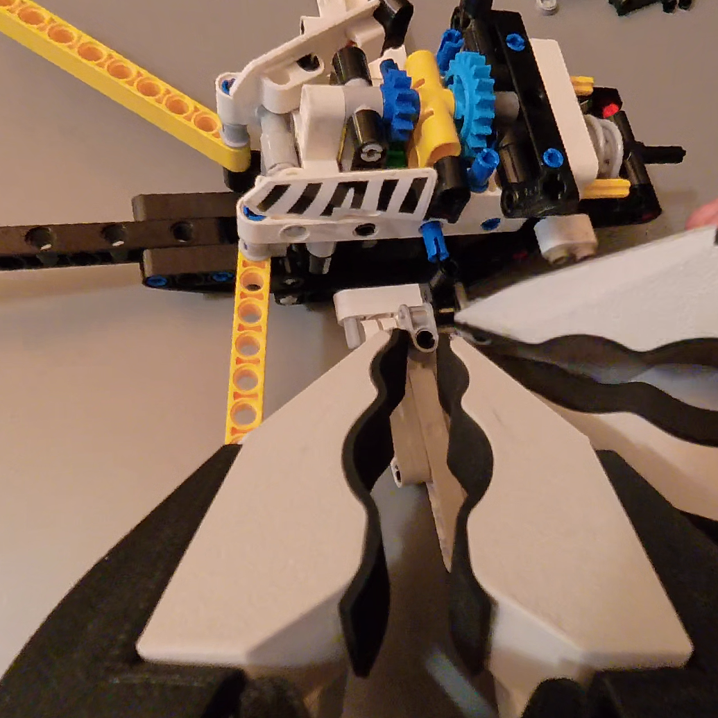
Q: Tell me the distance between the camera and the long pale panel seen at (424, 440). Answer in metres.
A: about 0.146 metres
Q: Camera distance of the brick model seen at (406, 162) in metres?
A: about 0.127 metres
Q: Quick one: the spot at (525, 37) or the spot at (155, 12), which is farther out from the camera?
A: the spot at (155, 12)
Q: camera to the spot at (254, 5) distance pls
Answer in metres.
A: about 0.206 metres
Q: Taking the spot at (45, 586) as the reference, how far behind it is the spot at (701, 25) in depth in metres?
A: about 0.066 metres
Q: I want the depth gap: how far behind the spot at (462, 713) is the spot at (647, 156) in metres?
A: about 0.022 metres
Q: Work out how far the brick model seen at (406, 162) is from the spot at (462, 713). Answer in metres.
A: about 0.135 metres
